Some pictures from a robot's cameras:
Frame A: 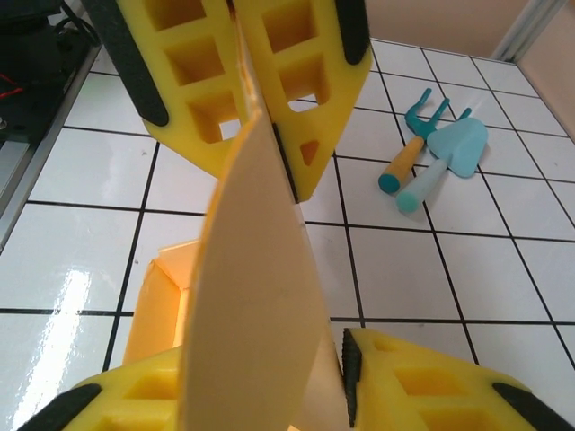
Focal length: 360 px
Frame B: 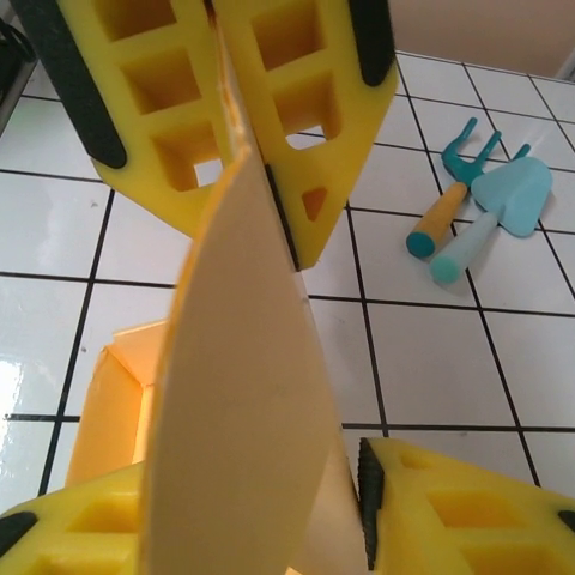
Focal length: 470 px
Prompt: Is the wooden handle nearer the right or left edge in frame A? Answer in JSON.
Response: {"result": "right"}

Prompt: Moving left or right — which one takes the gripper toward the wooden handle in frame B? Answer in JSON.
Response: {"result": "right"}

